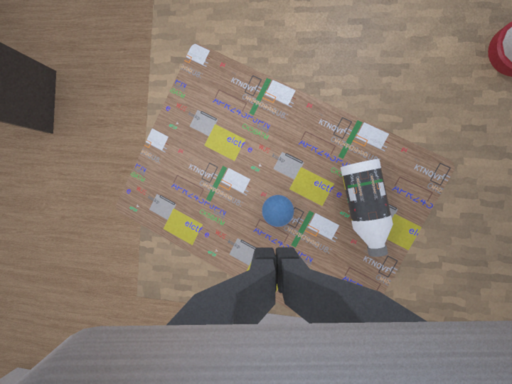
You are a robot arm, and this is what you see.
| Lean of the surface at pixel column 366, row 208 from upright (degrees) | 68 |
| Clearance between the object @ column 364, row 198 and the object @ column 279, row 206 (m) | 0.092 |
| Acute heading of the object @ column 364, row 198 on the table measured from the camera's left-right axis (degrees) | 78 |
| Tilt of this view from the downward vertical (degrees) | 7 |
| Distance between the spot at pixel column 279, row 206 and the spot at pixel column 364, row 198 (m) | 0.136 |
